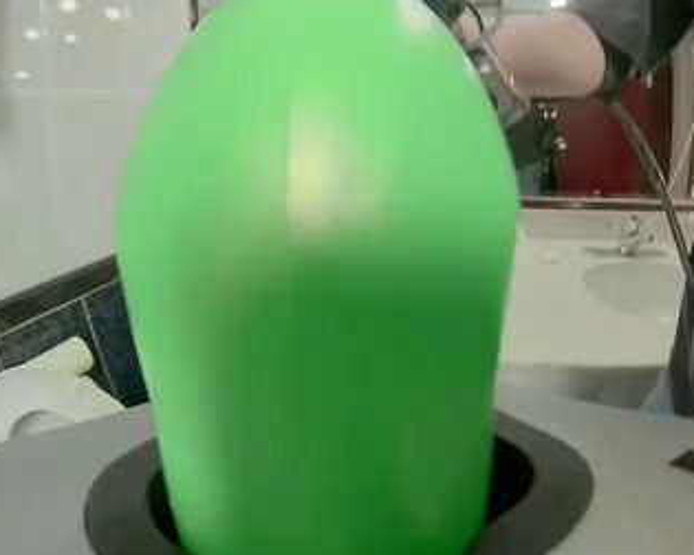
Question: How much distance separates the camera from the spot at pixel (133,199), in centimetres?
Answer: Maybe 5.9 centimetres.

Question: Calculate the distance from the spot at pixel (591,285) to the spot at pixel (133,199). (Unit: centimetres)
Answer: Just about 90.3 centimetres.

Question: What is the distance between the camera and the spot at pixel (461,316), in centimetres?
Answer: Its depth is about 5.9 centimetres.

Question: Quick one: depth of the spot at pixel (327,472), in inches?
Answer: 2.3 inches from the camera.

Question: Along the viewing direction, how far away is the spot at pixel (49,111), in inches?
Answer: 19.5 inches or so.

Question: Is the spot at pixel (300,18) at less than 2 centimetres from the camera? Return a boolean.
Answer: false

